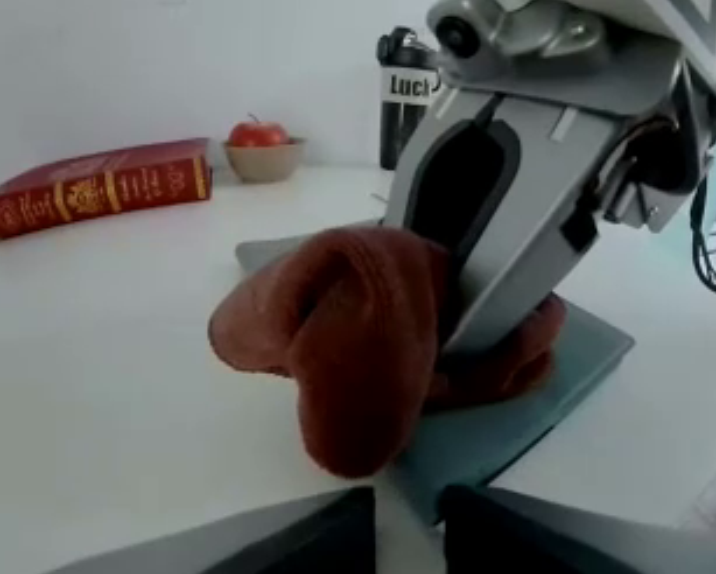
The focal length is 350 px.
Question: Of the two, the spot at x=323, y=75 and the spot at x=551, y=421, which one is farther back?
Answer: The spot at x=323, y=75 is further away.

Question: How far is the spot at x=542, y=533 located from the spot at x=330, y=29 in centimetres?
Answer: Somewhere around 63.0 centimetres.

Question: The spot at x=542, y=533 is how far from the camera in centimetres?
Answer: 6.3 centimetres or so.

Question: Quick one: the spot at x=577, y=416 or the spot at x=330, y=29, which is farther out from the camera?
Answer: The farther one is the spot at x=330, y=29.

